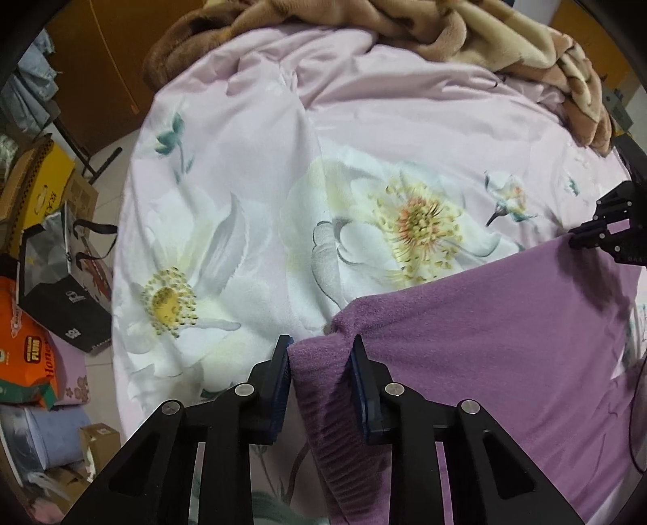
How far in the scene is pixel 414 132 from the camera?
0.253 m

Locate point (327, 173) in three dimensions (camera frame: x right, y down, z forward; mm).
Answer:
(5, -86, 196)

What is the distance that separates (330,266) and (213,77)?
0.282m

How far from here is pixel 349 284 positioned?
0.570 ft

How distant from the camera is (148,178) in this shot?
172mm

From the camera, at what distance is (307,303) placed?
0.164 meters

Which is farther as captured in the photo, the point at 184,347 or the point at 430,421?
the point at 184,347

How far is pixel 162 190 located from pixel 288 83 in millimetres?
196

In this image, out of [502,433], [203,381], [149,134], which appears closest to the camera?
[502,433]

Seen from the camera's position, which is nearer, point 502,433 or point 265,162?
point 502,433

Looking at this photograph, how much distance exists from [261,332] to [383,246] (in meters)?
0.107

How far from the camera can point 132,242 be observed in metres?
0.155

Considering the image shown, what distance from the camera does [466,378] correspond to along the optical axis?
5.30 inches

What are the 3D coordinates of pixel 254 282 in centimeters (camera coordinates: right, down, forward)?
(-4.4, 0.4, 15.9)

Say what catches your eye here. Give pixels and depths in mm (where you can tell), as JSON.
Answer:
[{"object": "purple fleece garment", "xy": [505, 343], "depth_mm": 149}, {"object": "dark paper bag", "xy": [60, 258]}, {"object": "pale pink floral bedsheet", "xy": [251, 170], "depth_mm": 183}]

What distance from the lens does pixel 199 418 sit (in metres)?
0.062

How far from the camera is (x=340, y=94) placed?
24.3 centimetres

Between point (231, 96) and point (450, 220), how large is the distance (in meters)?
0.264
